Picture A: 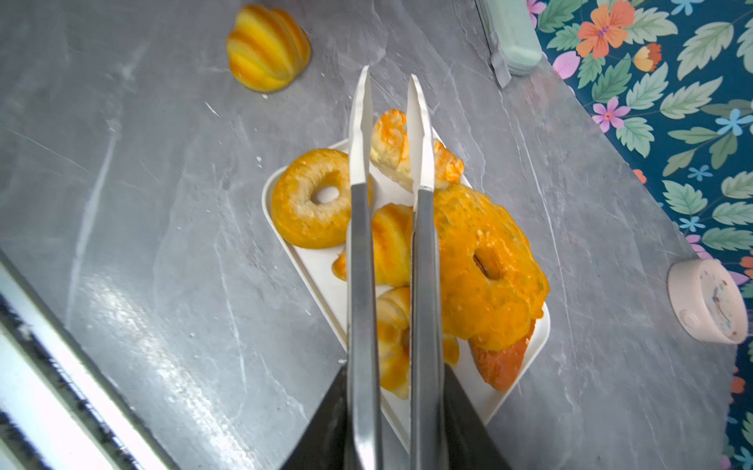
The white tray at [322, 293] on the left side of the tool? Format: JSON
{"answer": true}
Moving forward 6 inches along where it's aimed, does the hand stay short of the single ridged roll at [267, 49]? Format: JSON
{"answer": true}
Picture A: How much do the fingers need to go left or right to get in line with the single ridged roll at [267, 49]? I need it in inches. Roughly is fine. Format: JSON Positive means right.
{"right_in": -5}
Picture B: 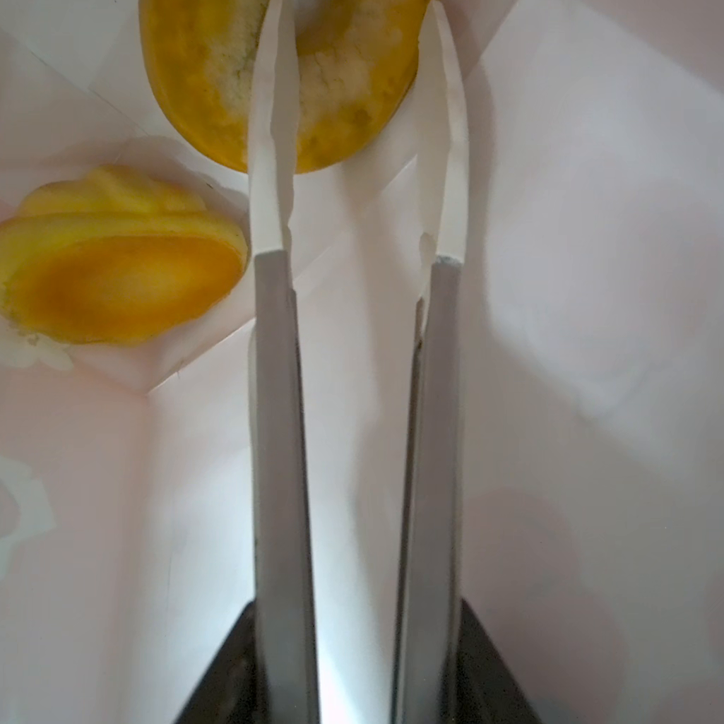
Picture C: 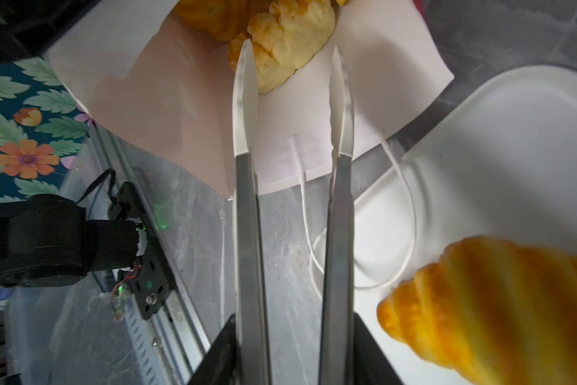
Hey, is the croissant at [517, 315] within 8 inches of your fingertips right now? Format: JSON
{"answer": true}
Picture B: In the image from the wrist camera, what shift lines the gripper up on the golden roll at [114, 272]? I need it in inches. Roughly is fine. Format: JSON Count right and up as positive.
{"right_in": -3, "up_in": 1}
